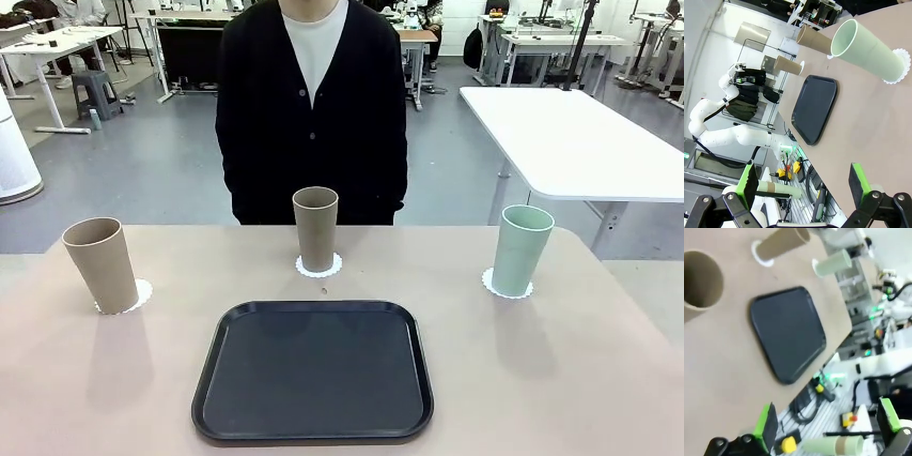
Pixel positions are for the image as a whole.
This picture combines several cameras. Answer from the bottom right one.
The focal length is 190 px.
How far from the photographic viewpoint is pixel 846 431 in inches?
42.26

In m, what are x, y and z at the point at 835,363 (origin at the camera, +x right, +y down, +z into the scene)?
(0.211, 0.123, 1.066)

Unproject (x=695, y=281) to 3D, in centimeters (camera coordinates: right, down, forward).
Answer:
(-16.2, -9.4, 25.8)

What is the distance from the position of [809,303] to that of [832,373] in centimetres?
46.8

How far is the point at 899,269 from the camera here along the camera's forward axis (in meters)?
4.205

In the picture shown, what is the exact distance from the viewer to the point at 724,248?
43.8 centimetres

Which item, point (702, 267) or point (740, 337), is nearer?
point (702, 267)

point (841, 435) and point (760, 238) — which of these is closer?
point (760, 238)

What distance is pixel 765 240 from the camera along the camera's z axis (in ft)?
1.676

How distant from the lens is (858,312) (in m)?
2.448

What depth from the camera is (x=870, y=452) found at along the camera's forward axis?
1.211 m

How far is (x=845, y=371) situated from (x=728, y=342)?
0.735m

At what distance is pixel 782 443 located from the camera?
62.6 cm

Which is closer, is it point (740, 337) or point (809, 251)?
point (740, 337)

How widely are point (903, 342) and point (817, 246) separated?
1.914 metres

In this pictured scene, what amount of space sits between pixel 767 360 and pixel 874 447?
52.22 inches

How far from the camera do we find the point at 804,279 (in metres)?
0.750
